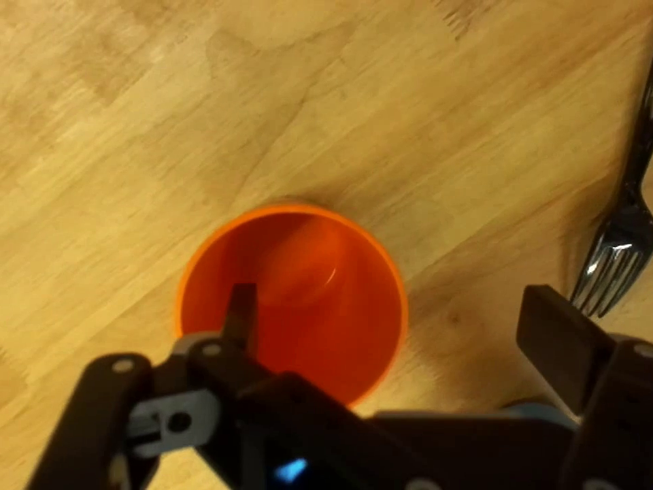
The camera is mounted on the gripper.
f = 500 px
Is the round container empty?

Yes, it looks empty.

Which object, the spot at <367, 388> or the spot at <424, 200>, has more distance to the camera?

The spot at <424, 200>

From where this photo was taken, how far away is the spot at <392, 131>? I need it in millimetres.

235 mm

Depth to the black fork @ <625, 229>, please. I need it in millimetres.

243 mm

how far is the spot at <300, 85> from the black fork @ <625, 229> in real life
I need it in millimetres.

165 mm

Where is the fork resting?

The fork is on the table, to the right of the orange cup.

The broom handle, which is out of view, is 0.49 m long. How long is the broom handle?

The broom handle is 0.49 m long.

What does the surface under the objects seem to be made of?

Light-coloured wood.

